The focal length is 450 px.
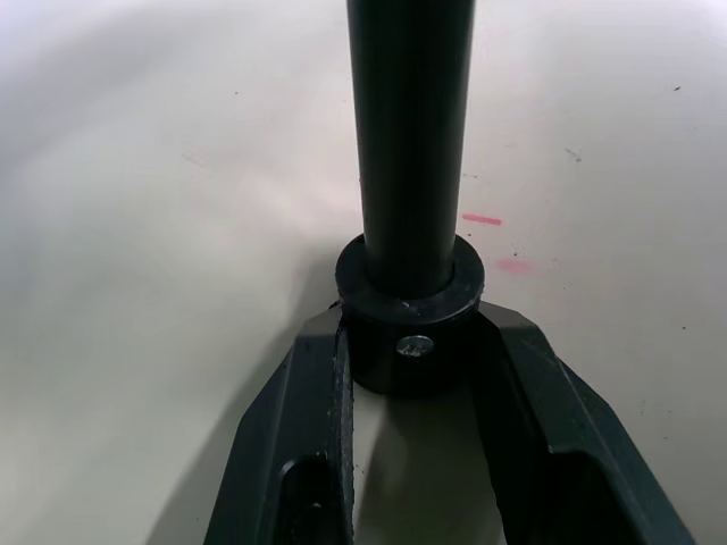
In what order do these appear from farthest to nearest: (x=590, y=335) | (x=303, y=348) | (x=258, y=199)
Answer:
(x=258, y=199), (x=590, y=335), (x=303, y=348)

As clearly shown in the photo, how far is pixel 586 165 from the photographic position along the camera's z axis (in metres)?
0.151

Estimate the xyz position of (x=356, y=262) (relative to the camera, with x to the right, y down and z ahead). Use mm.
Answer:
(-2, -2, 87)

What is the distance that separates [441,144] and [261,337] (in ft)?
0.222

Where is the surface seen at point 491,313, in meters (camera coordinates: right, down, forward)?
(0.023, 0.008, 0.081)

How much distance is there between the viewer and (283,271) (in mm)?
122

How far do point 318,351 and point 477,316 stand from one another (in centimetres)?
3.1

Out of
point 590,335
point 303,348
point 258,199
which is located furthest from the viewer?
point 258,199

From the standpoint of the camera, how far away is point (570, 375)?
2.72 inches

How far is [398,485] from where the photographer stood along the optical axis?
0.087 metres

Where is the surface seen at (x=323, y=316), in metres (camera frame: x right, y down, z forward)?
(-0.008, 0.008, 0.084)

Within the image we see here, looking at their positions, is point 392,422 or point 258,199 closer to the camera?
point 392,422

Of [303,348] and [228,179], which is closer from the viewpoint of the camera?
[303,348]

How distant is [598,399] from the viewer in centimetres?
6.6

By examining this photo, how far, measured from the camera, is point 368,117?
63 millimetres

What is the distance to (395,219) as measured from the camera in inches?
2.78

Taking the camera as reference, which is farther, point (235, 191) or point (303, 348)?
point (235, 191)

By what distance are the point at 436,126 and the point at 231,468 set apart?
0.179 feet

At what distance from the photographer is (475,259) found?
85mm

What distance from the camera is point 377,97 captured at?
0.060 m

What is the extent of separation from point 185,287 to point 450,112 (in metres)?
0.088

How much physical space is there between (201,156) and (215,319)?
7.7 cm

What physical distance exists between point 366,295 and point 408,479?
1.50 inches
